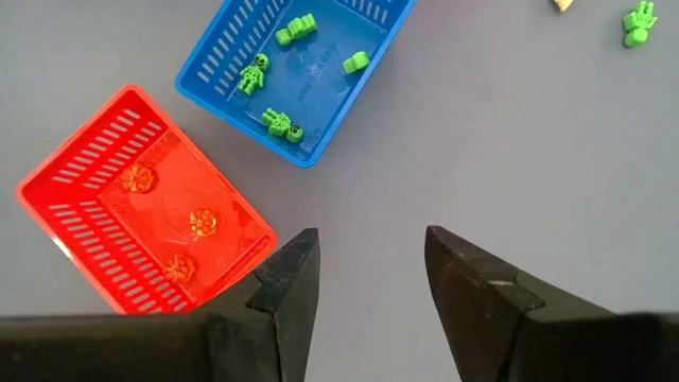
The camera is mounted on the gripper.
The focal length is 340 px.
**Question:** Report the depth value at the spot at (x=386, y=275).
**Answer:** Around 11.0 in.

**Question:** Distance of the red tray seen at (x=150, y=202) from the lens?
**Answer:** 11.3 in or so.

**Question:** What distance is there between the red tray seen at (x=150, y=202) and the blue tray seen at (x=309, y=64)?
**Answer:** About 6.9 in apart.

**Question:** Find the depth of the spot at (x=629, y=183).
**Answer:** 11.0 in from the camera.

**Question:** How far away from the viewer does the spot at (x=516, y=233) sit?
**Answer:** The depth is 11.0 in.

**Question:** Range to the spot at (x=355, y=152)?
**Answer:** About 11.3 in.

